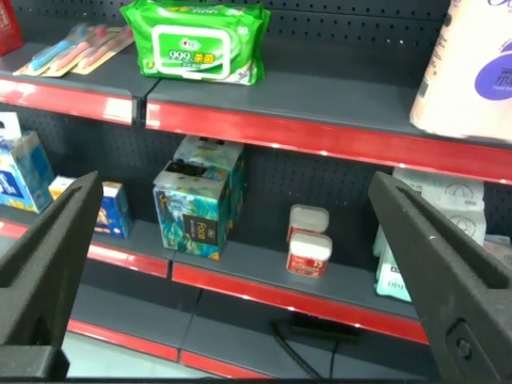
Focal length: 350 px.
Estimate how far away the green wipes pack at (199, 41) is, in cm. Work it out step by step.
Physical size ~ 18.6 cm
Edges: (134, 39), (260, 44)
Size in pixels = sqrt((260 - 134)**2 + (44 - 39)**2) = 126 px
Distance from the camera = focal length * physical size / size in pixels = 350 * 18.6 / 126 = 51.7 cm
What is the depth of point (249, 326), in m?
1.02
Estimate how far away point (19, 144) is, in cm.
75.9
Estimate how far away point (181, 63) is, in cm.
52.4
